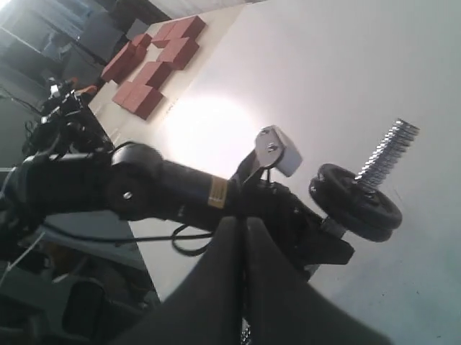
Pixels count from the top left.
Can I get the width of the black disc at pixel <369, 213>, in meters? about 0.033m
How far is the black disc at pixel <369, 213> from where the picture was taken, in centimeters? about 28.2cm
